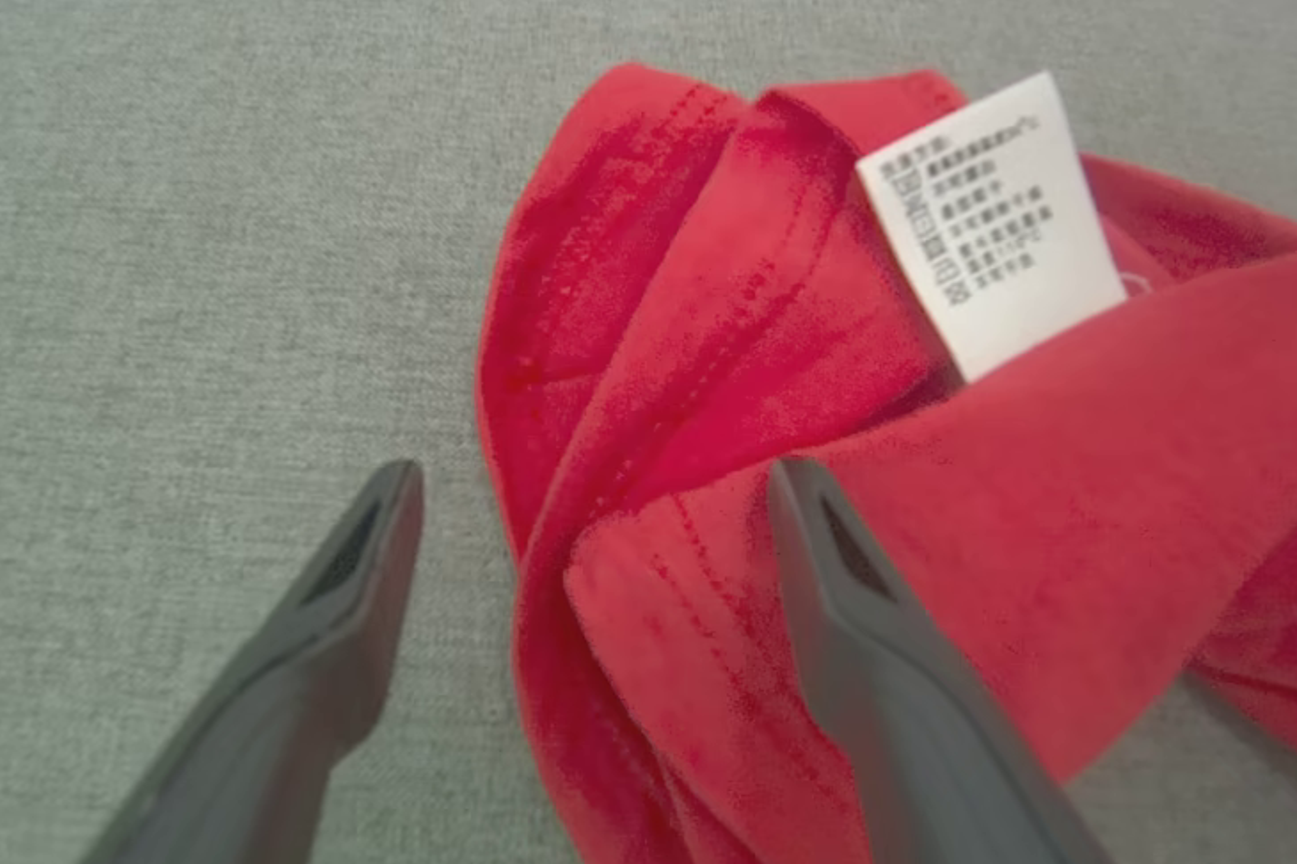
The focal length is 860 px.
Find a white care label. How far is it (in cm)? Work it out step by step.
Position in the image: (976, 187)
Endpoints: (949, 116), (1057, 333)
Size in the image = √((1057 - 949)² + (333 - 116)²) = 242 px
Actual size ≈ 3.3 cm
Depth = focal length · actual size / size in the image = 860 · 3.3 / 242 = 11.7 cm
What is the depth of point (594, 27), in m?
0.194
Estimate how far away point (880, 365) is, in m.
0.120
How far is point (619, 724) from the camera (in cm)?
11.7
